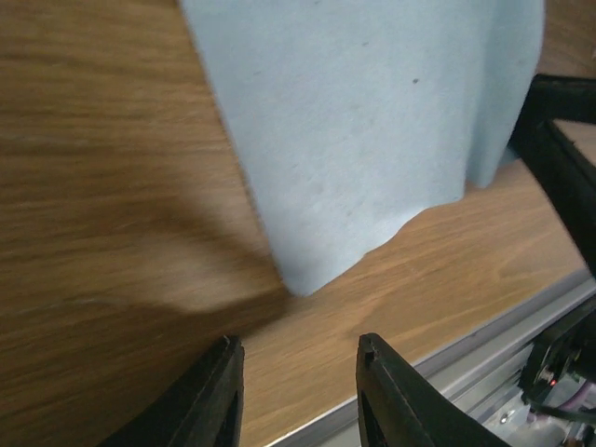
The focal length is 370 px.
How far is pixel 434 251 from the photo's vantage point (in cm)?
14.2

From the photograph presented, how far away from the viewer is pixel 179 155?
7.0cm

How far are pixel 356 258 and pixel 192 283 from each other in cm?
5.3

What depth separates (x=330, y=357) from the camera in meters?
0.12

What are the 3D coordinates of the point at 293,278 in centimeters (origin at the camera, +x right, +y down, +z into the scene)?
(-0.1, 1.4, 10.1)

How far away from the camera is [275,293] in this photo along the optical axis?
9.9 centimetres

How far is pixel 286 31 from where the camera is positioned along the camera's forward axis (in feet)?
0.24

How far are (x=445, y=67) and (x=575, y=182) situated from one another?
0.186 ft

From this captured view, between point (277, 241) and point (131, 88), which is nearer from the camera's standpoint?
point (131, 88)

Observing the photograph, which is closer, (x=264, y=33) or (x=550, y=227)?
(x=264, y=33)

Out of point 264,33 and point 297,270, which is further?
point 297,270

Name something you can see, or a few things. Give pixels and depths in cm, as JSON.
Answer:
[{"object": "metal rail", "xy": [483, 358], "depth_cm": 23.7}, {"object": "cloth", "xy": [372, 140], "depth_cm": 10.0}]

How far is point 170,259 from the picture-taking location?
3.03 inches

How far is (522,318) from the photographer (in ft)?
0.90

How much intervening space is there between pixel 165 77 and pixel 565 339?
37.0 centimetres

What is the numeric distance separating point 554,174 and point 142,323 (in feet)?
0.43

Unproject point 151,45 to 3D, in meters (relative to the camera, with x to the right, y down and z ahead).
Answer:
(-0.024, -0.031, 0.061)

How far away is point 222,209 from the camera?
8.0 cm
